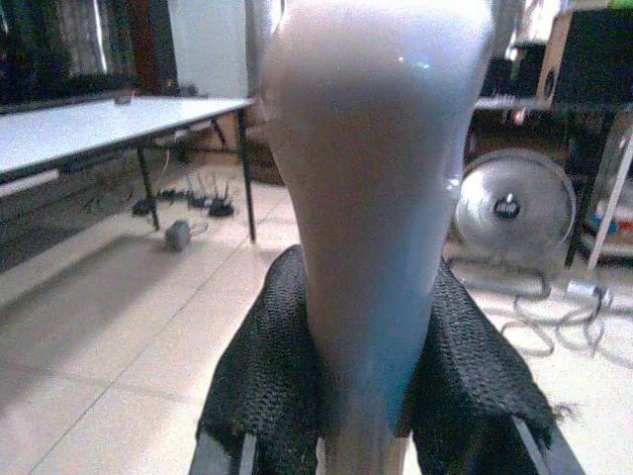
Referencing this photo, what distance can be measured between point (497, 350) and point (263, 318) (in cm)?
3.6

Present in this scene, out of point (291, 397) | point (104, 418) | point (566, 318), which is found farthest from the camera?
point (566, 318)

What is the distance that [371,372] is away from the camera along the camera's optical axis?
2.38 inches

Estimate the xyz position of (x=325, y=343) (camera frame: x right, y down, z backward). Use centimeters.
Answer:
(0.1, 1.6, -6.1)

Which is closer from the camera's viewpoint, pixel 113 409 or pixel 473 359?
pixel 473 359

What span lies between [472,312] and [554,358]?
4.179ft

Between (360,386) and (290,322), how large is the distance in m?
0.015

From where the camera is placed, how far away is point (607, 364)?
1101 mm

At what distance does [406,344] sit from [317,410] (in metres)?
0.022

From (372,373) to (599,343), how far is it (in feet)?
4.619

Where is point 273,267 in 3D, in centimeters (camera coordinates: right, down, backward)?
(-0.9, 0.6, -7.8)

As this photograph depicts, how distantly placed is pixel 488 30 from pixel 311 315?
0.172ft

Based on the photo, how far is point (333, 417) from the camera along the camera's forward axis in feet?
0.221

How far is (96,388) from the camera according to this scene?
1.051 metres

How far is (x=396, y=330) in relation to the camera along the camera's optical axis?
0.188ft

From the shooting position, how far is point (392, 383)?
0.062 meters

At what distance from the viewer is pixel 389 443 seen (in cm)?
7.1

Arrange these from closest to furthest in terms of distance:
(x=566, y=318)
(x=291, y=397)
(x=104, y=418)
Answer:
(x=291, y=397)
(x=104, y=418)
(x=566, y=318)

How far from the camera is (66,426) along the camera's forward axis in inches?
37.68

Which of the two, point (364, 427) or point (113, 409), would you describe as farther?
point (113, 409)

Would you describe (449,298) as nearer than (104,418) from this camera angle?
Yes

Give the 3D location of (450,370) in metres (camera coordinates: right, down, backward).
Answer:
(0.019, 0.019, -0.059)

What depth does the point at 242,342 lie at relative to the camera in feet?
0.203
